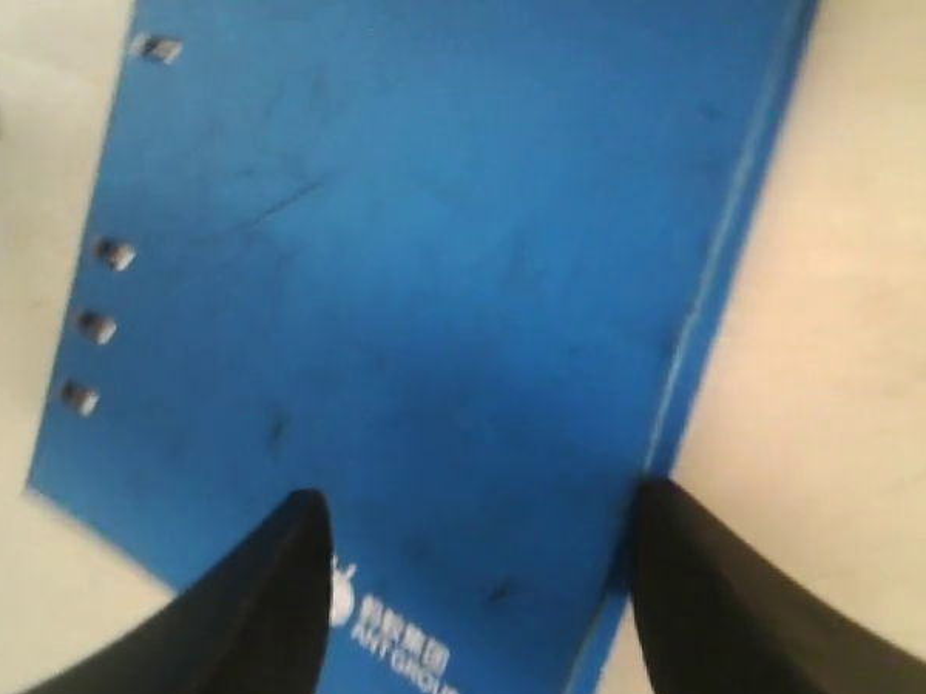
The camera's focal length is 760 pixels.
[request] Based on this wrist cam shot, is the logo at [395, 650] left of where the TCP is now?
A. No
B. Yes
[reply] B.
